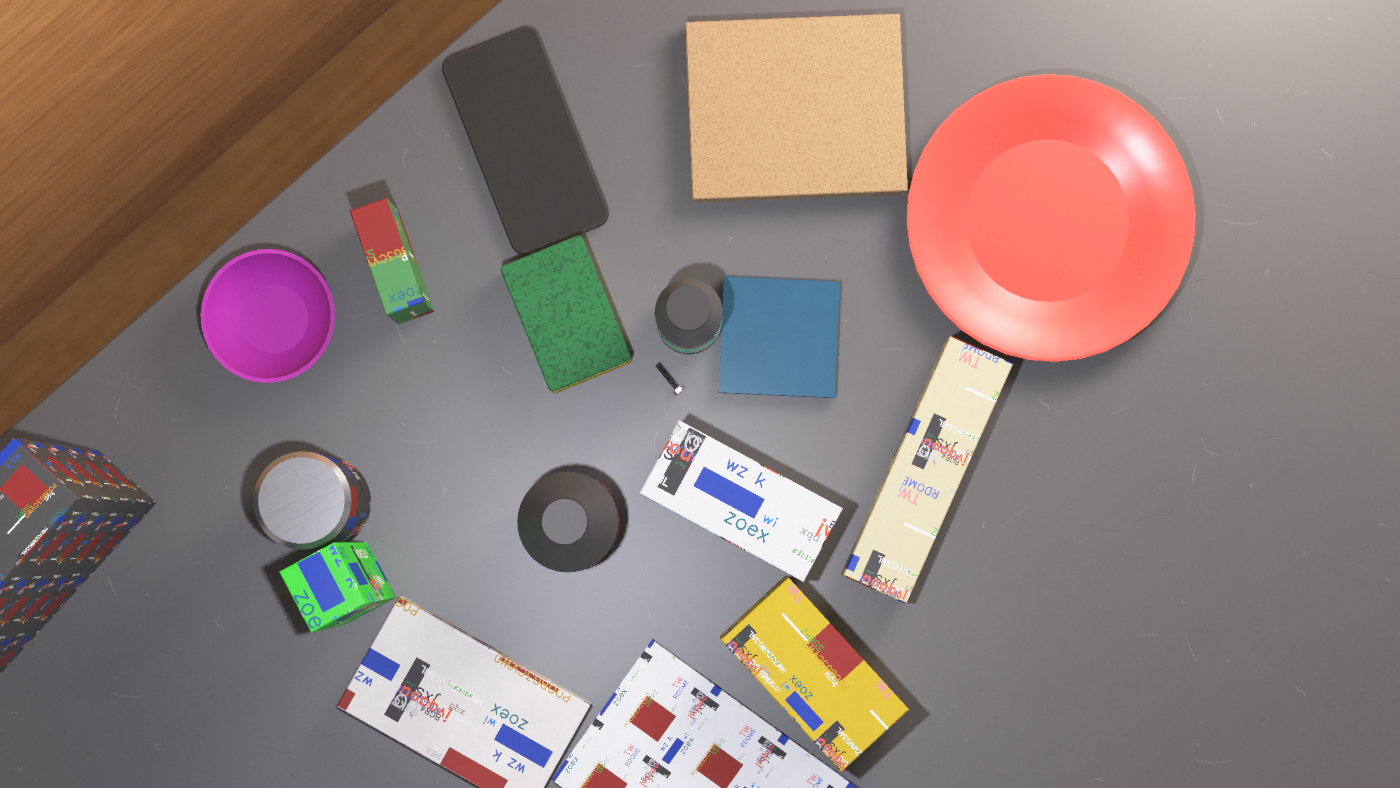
Q: What's the straight distance from the bottle at (569, 522) over to point (437, 43) (feet)? No need to be exact. Just the number.
A: 3
Q: What's the straight distance from the plate at (1051, 217) over to the bolt at (670, 379) (feet)? No need to be exact. Just the number.
A: 1
Q: What's the straight distance from point (1218, 417) over to the box at (813, 673) (feet)? No need to be exact. Just the number.
A: 1
Q: What's the straight distance from point (74, 212) over to point (694, 615) (feet)? No need to be exact. Just the number.
A: 3
Q: What's the straight distance from point (933, 424) over to point (1269, 676) (feet)? No need to be exact. Just the number.
A: 1
Q: Tell me the distance between the camera and the bottle at (569, 522). Give it in feet. No need to be exact. Just the number.
A: 6
Q: How far away from the viewer does the plate at (1051, 217) sit (feet)? No need to be exact. Just the number.
A: 6
Q: Please compare point (74, 212) and the bolt at (670, 379) and say which is nearer to the camera.
A: bolt at (670, 379)
